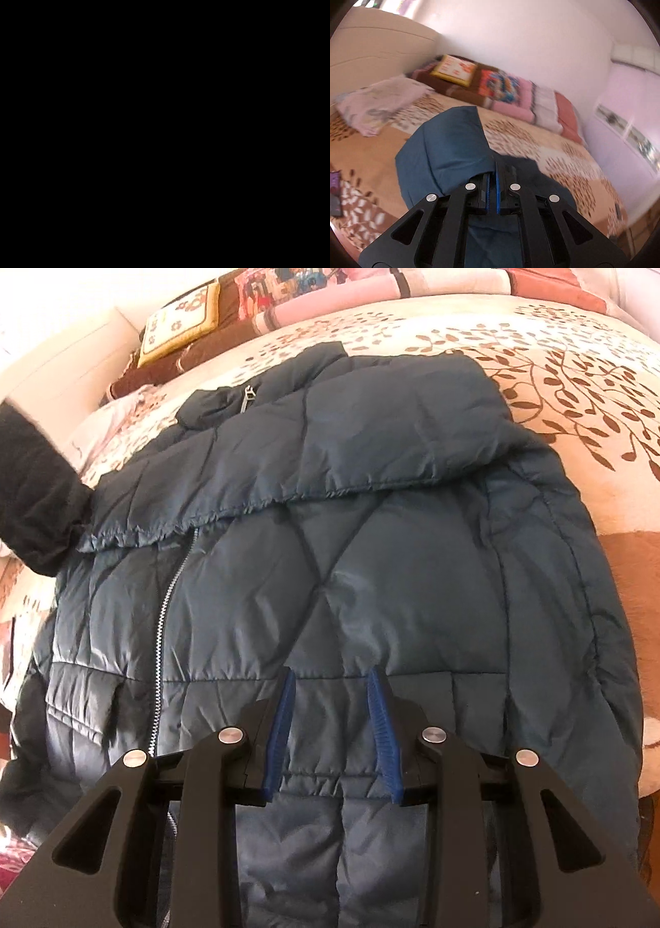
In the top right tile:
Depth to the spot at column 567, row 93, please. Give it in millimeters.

1517 mm

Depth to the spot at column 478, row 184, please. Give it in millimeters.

84 mm

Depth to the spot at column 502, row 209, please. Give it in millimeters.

64 mm

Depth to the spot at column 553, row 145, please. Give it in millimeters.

869 mm

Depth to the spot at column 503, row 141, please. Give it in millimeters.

678 mm

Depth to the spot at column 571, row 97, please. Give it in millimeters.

1558 mm

